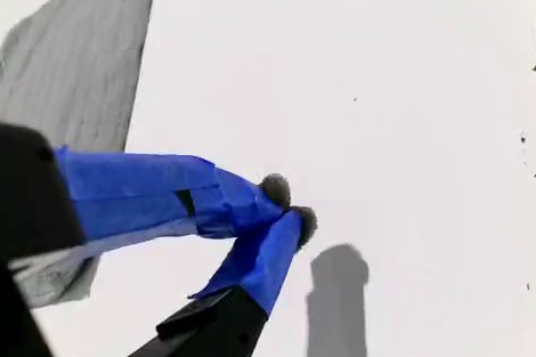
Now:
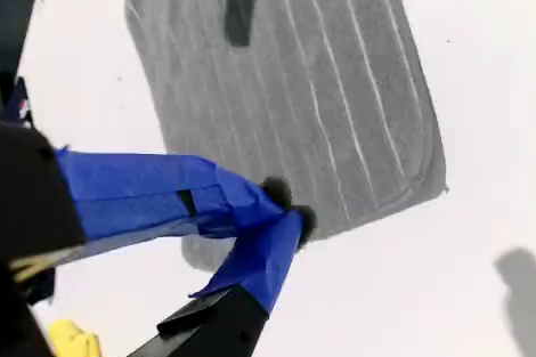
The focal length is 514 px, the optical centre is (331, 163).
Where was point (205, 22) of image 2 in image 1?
[26, 82]
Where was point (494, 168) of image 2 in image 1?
[106, 270]
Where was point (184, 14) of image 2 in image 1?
[19, 71]
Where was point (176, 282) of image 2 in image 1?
out of view
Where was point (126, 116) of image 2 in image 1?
out of view
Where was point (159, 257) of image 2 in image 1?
out of view
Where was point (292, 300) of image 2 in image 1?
out of view
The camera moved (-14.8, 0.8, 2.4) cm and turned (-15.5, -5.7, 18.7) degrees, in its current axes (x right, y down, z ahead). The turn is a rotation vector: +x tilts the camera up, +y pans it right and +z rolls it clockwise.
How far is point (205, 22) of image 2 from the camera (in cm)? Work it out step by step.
In image 1: (26, 82)
Lens distortion: small
Corrected for the turn = (26, 82) rotated by (15.5, 5.7, -18.7) degrees = (45, 39)
Shift in x = 45 - 205 = -160 px
Pixels from centre = 45 - 331 = -286 px
Depth = (focal length * move right - pixels from centre * move ahead) / shift = (514 * (-14.8) - (-286) * 2.4) / (-160) = (-7607.2 - (-686.4)) / (-160) = -6920.8 / (-160) = 43.3 cm
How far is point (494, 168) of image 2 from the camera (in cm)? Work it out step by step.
In image 1: (106, 270)
Lens distortion: small
Corrected for the turn = (106, 270) rotated by (15.5, 5.7, -18.7) degrees = (191, 184)
Shift in x = 191 - 494 = -303 px
Pixels from centre = 191 - 331 = -140 px
Depth = (focal length * move right - pixels from centre * move ahead) / shift = (514 * (-14.8) - (-140) * 2.4) / (-303) = (-7607.2 - (-336)) / (-303) = -7271.2 / (-303) = 24.0 cm
